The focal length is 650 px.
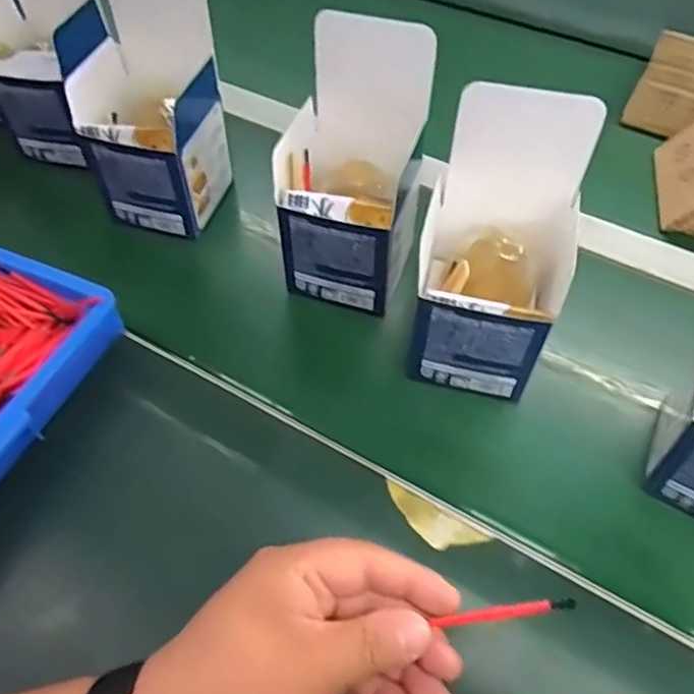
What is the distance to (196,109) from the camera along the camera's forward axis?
1.562 ft

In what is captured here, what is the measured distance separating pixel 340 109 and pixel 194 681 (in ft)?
1.202

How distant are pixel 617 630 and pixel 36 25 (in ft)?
2.226

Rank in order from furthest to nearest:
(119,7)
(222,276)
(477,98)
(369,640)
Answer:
(222,276), (119,7), (477,98), (369,640)

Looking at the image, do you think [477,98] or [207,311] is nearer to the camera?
[477,98]

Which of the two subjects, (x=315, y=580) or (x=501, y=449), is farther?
(x=501, y=449)

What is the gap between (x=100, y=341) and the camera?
441mm

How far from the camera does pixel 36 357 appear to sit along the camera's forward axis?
43.1 cm

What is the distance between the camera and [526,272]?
1.377 feet

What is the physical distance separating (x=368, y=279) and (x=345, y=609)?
0.782ft

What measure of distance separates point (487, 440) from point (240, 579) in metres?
0.248

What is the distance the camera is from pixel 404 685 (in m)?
0.309

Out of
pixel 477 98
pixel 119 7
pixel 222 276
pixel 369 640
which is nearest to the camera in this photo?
pixel 369 640

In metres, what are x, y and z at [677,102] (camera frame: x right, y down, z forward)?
(0.303, -0.225, 0.594)

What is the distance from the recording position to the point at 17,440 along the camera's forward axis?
395mm

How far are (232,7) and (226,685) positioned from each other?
3.105 feet

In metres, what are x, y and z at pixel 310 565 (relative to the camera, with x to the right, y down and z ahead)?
(-0.017, 0.099, 0.299)

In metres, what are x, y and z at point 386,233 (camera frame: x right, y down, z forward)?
(0.026, -0.076, 0.434)

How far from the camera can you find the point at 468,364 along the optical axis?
43.3 centimetres

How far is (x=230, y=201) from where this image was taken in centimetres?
58.3

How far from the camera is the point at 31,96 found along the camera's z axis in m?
0.553

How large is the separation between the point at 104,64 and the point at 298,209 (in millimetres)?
206

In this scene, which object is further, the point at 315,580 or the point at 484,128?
the point at 484,128
